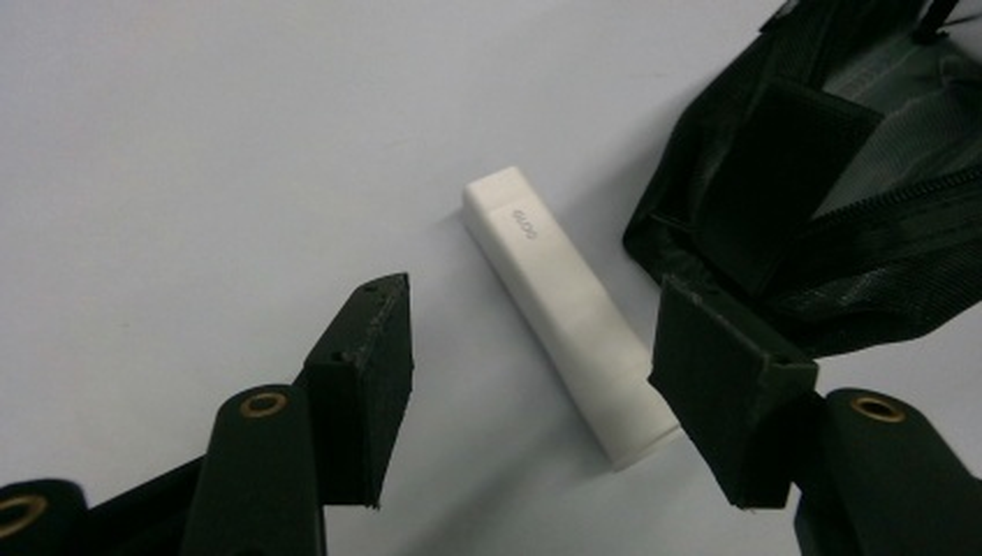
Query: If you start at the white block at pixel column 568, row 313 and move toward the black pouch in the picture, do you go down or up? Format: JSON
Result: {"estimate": "up"}
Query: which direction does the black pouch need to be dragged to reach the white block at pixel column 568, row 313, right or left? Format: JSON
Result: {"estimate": "left"}
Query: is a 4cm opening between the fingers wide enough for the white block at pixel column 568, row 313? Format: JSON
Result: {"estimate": true}
